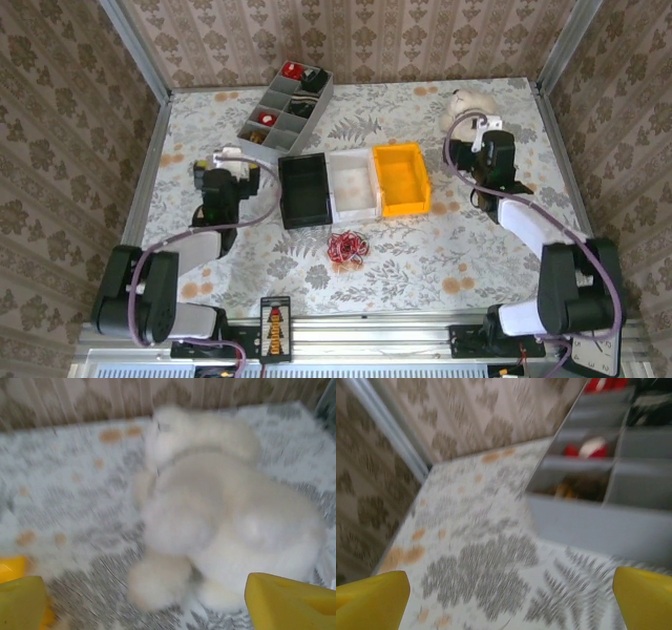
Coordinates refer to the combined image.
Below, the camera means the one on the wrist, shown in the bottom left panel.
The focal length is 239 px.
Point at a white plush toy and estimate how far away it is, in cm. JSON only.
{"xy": [226, 513], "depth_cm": 16.8}
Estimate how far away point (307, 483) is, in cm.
30.9
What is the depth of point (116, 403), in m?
0.42
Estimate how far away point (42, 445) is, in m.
0.41
